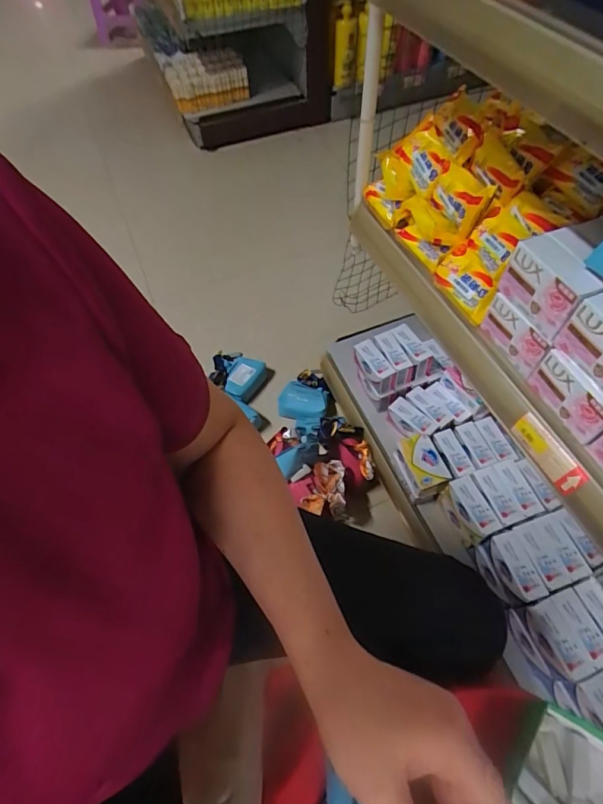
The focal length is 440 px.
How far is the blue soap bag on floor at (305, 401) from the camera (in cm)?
107.1
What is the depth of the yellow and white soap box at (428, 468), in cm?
80.0
